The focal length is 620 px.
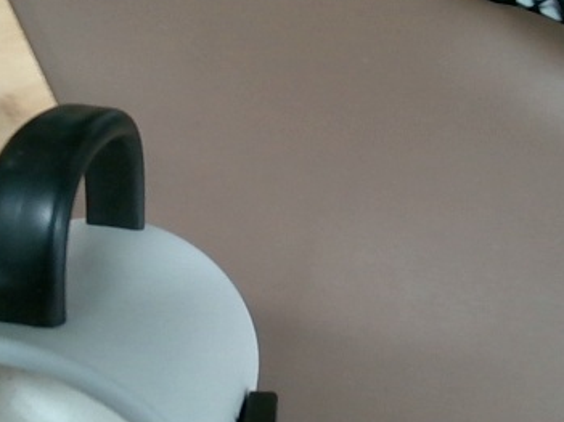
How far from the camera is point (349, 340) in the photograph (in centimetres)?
53.6

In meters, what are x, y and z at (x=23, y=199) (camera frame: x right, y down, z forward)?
(-0.045, -0.002, 0.109)

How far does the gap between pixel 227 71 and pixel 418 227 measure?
219 mm

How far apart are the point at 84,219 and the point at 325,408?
0.404 meters

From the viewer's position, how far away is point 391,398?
0.546 metres

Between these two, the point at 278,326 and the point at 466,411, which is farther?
the point at 466,411

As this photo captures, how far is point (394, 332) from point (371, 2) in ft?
0.975

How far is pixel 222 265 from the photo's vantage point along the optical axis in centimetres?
50.3

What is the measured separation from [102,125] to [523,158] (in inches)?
21.75

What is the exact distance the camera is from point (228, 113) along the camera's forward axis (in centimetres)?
51.1

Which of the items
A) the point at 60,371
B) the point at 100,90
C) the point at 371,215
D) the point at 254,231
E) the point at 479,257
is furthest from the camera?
the point at 479,257

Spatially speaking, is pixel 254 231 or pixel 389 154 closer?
pixel 254 231

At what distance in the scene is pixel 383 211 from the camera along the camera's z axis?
0.554 metres

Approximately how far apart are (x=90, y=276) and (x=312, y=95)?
422mm

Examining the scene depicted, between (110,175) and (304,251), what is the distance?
0.377 metres

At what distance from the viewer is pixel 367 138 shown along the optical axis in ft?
1.814

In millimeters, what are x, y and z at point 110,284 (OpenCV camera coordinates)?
(-38, 16, 136)

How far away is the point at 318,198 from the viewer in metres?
0.534

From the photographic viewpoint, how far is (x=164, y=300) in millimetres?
142

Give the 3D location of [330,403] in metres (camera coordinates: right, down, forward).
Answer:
(0.041, 0.163, 0.526)

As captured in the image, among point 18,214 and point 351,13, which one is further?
point 351,13

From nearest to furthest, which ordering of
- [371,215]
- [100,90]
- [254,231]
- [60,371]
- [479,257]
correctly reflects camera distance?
[60,371], [100,90], [254,231], [371,215], [479,257]

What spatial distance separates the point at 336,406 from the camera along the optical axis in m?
0.528
